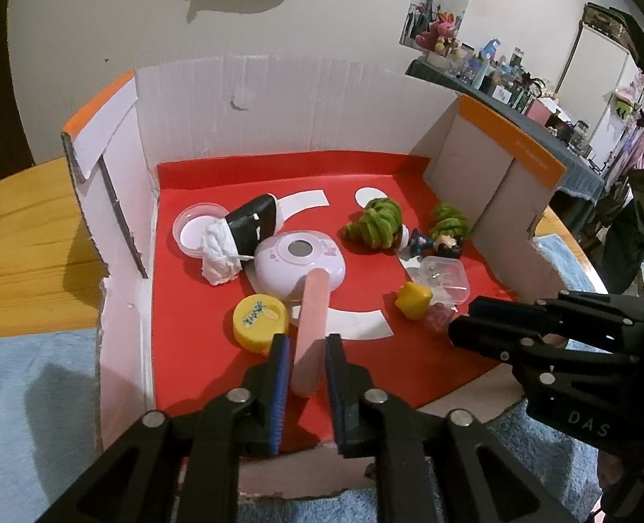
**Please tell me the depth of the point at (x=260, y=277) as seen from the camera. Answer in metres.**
0.149 metres

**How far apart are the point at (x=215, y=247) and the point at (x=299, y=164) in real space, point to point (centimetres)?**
12.1 centimetres

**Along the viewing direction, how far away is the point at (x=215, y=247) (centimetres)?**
14.4 centimetres

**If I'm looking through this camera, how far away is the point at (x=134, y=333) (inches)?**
4.6 inches

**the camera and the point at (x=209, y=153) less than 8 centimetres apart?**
nope

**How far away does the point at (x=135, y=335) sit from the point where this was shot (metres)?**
0.118 metres

